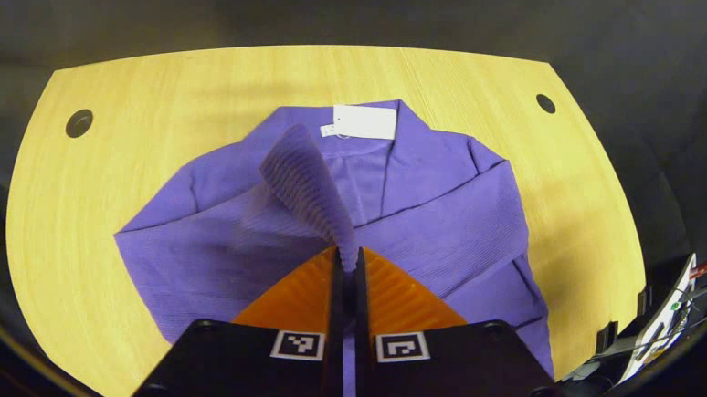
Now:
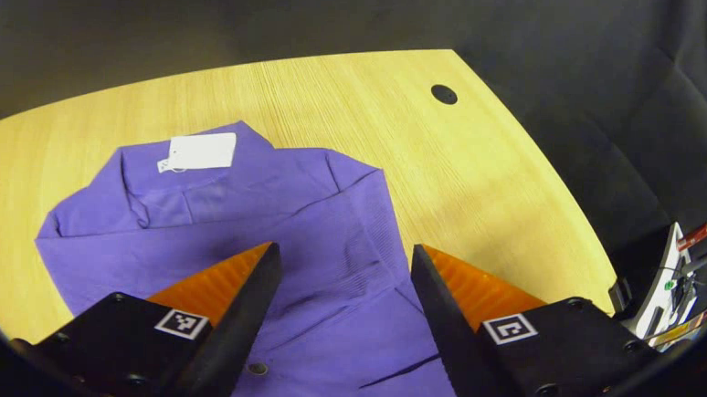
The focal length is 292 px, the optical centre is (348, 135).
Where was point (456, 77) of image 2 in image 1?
[553, 89]
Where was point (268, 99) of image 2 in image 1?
[412, 82]
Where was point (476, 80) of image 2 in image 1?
[568, 95]
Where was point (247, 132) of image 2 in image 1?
[406, 111]
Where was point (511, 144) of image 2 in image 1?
[590, 155]
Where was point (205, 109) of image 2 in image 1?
[356, 83]
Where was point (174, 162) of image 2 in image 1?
[339, 129]
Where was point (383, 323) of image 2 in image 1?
[499, 287]
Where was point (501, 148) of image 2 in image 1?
[583, 157]
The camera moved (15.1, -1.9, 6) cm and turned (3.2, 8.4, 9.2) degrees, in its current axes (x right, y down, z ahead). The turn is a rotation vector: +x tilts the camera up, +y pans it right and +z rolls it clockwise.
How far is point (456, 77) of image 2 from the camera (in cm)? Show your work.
In image 1: (553, 89)
Lens distortion: too large to triangulate
Estimated depth ≈ 58.6 cm
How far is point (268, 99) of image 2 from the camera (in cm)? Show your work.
In image 1: (412, 82)
Lens distortion: too large to triangulate
Estimated depth ≈ 44.2 cm
